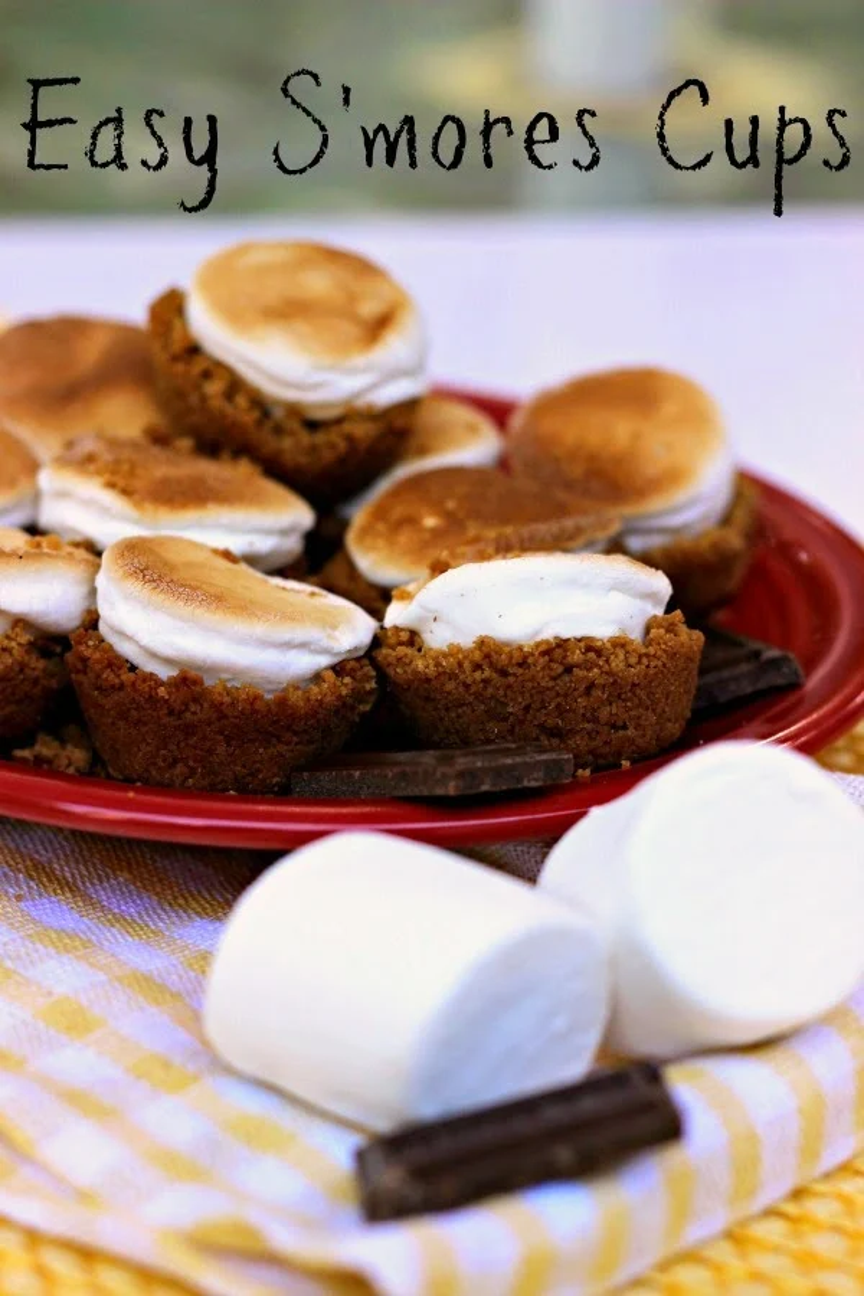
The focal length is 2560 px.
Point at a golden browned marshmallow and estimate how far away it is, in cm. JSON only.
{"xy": [221, 617], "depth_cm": 31.2}
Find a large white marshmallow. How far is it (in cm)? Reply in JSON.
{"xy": [402, 982], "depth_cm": 26.7}
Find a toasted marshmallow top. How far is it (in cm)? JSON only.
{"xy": [532, 599], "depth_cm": 31.8}
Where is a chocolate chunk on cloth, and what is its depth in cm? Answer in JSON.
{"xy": [516, 1144], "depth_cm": 26.2}
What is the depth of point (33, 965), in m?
0.306
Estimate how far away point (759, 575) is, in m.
0.401
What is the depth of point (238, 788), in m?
0.324
